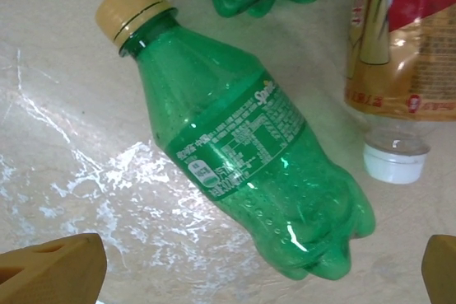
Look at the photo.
In a mirrored copy of this image, which would be further right, the green bottle located at column 224, row 122 or the yellow cap located at column 137, row 1? the yellow cap
Would shifting the yellow cap located at column 137, row 1 to the right, in the camera's view, reduce its clearance from the green bottle located at column 224, row 122? yes
